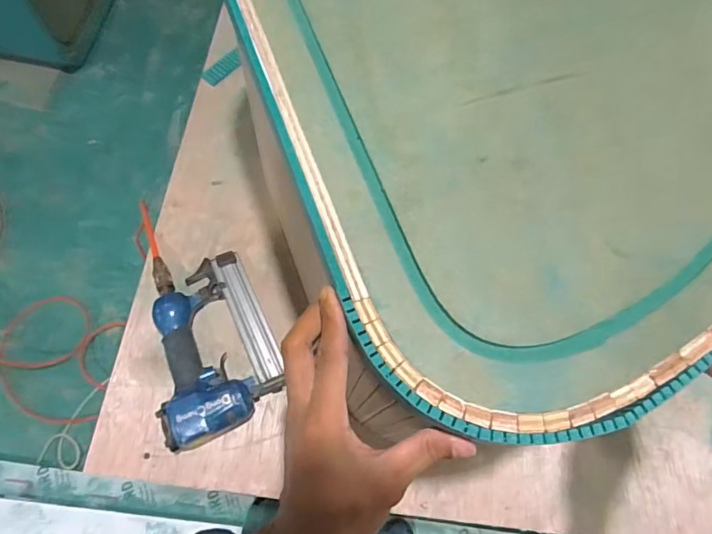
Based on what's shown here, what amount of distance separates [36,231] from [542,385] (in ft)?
5.360

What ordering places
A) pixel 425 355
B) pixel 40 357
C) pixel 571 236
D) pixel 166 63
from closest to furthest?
pixel 425 355
pixel 571 236
pixel 40 357
pixel 166 63

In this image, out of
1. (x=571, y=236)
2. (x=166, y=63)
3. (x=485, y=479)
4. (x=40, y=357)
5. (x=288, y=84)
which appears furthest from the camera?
(x=166, y=63)

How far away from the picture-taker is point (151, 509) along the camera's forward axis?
1.293m

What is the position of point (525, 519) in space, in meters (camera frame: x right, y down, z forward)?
(0.213, 0.316, 0.601)

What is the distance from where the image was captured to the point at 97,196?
1.548 m

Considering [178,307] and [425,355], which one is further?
[178,307]

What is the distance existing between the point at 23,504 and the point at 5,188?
0.957m

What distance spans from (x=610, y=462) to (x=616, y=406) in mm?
414

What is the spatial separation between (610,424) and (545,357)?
0.054m

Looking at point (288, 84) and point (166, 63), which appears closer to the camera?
point (288, 84)

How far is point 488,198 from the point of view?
34.2 cm

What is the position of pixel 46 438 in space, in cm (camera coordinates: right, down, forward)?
(-84.7, 46.8, 131.2)

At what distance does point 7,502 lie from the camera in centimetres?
125.7

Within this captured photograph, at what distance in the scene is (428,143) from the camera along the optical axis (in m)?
0.357

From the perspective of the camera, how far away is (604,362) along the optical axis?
0.996ft

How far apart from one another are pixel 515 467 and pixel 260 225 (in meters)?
0.486

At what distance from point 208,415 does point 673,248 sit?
0.500 m

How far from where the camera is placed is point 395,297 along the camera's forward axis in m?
0.311

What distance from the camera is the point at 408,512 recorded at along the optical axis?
0.605 metres

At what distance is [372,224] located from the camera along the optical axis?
329 mm

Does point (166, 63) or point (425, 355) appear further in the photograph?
point (166, 63)

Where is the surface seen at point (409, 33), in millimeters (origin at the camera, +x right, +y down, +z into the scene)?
(44, -190, 391)
